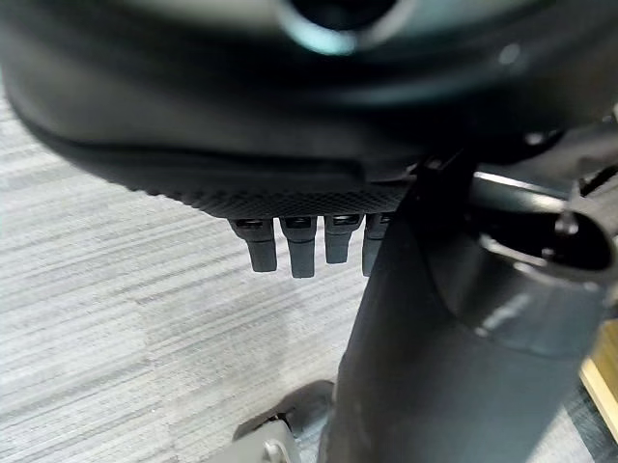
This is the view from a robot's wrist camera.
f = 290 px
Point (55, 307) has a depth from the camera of 18.2 inches.
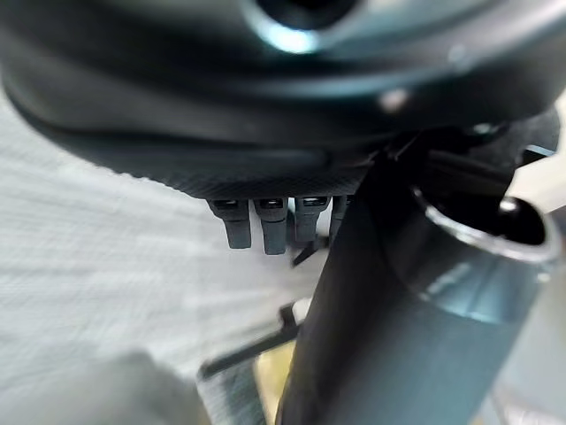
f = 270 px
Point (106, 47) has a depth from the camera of 1.7 inches.
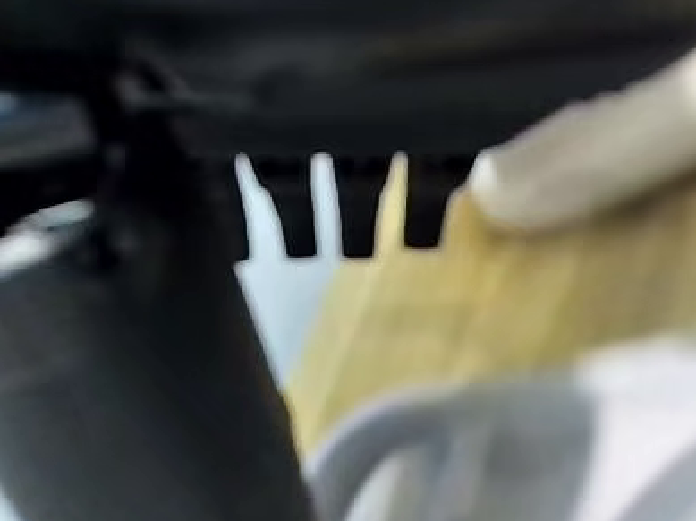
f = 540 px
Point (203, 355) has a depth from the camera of 2.6 inches.
